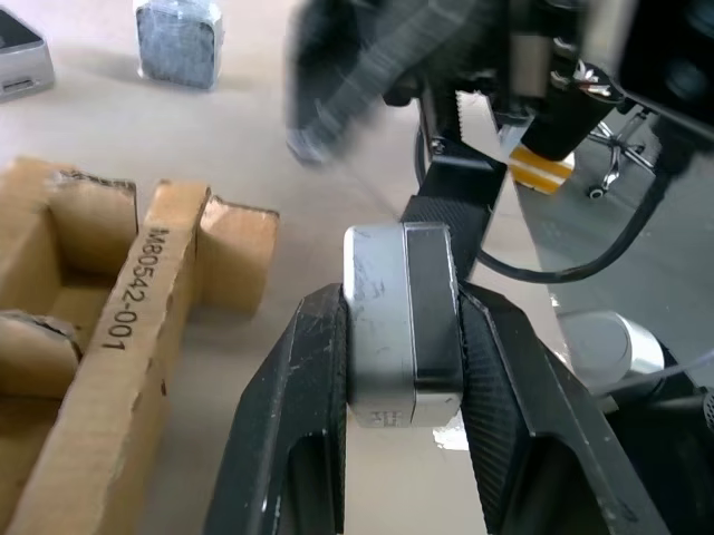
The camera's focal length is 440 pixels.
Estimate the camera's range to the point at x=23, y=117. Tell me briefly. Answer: Estimated at 19.8 centimetres.
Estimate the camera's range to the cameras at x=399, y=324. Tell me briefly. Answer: Estimated at 8.2 centimetres.
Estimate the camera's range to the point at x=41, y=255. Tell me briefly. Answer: Estimated at 13.1 centimetres.
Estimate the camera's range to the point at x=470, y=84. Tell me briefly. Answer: Estimated at 13.6 centimetres.
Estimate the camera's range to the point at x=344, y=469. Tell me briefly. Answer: Estimated at 7.0 centimetres.
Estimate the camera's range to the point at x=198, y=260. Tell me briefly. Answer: Estimated at 14.8 centimetres.
